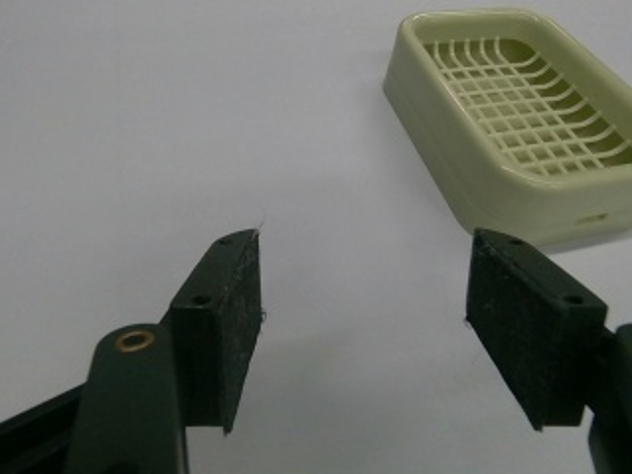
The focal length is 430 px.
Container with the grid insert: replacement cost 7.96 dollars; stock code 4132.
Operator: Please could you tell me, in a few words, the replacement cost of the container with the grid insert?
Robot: 7.96 dollars
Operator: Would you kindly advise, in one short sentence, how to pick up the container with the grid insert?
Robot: Grip it gently by its outer sides and keep it level so the grid insert stays in place.
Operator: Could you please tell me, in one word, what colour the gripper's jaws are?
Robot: Black
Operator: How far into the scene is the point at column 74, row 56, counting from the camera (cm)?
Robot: approx. 22.7 cm
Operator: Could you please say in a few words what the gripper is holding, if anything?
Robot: Nothing, its jaws are empty
